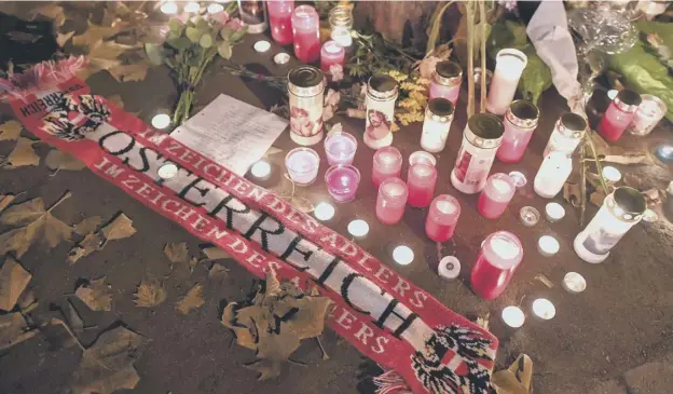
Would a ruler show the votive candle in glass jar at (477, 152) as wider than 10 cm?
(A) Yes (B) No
B
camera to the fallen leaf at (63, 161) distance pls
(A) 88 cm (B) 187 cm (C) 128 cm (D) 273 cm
C
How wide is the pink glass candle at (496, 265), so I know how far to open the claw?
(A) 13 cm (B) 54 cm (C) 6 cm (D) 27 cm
C
